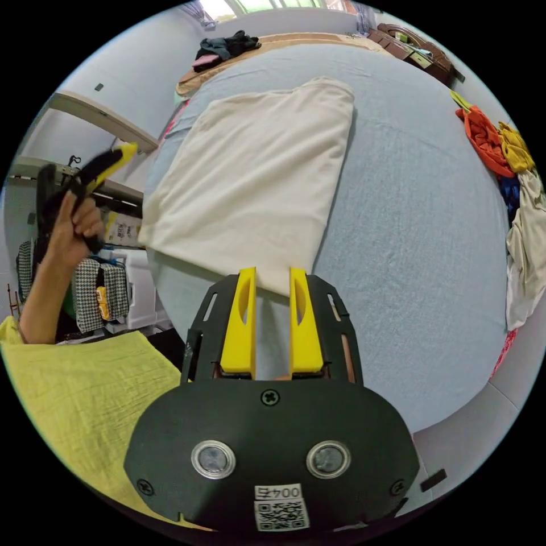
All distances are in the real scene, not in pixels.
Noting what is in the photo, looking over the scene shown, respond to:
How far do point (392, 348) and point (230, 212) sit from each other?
37.8cm

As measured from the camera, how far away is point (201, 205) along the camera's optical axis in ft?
0.896

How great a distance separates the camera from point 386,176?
20.5 cm

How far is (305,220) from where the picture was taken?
0.238 meters

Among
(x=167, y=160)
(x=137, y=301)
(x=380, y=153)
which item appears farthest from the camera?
(x=137, y=301)

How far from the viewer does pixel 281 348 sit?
26.9 centimetres

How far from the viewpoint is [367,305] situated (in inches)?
8.73

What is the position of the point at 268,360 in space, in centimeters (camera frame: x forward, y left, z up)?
(27.5, 1.0, -15.4)

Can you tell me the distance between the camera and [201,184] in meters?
0.275

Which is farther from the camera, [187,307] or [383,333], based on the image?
[187,307]

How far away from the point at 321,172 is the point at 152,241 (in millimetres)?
357

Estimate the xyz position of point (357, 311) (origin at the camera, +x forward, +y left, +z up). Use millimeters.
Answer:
(224, -129, -52)

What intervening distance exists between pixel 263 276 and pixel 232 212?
0.126 m

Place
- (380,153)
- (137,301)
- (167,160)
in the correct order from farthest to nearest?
(137,301)
(167,160)
(380,153)

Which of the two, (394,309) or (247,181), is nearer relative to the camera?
(394,309)

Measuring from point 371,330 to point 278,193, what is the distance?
0.894ft

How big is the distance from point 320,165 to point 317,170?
1.2 centimetres

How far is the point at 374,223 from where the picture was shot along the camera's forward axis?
217 millimetres

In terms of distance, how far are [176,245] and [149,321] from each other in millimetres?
1447

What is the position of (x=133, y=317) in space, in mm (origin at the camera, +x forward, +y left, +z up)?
(1028, 1215, -341)

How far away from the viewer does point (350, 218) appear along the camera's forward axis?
0.226 metres

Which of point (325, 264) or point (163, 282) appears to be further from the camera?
point (163, 282)

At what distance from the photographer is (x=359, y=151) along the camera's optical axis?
21.4cm
